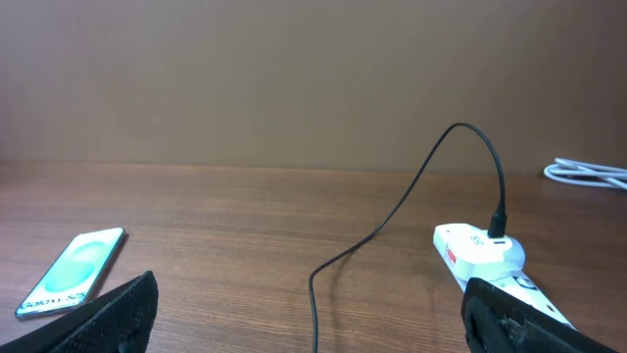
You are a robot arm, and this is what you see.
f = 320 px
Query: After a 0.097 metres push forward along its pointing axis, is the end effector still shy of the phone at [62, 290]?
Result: Yes.
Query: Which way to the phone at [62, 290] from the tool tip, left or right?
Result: left
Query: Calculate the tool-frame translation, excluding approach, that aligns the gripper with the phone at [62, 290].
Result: 0.277 metres to the left / 0.191 metres down.
